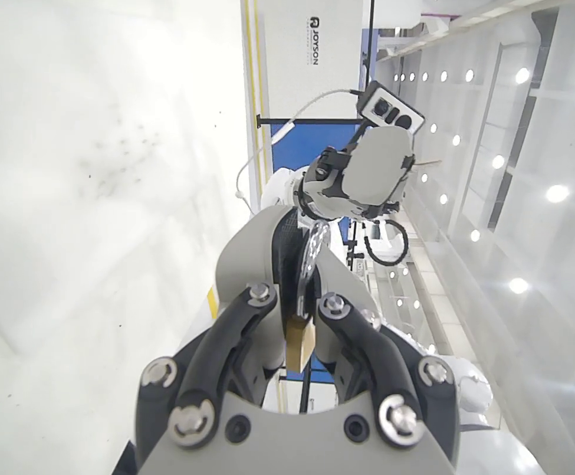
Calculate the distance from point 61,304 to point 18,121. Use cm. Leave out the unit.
12.7

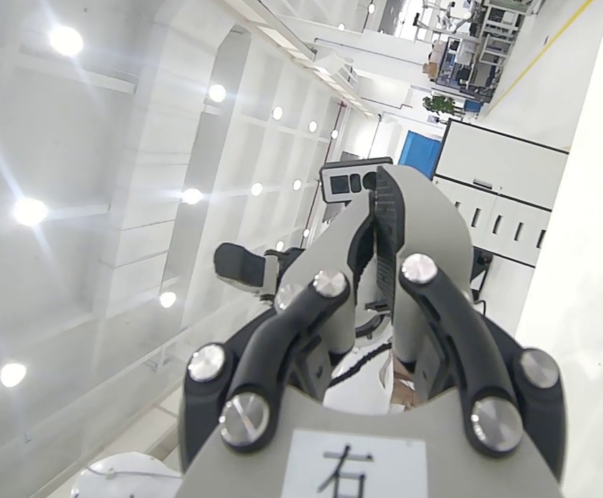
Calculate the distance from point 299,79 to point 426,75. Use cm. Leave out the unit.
207.7

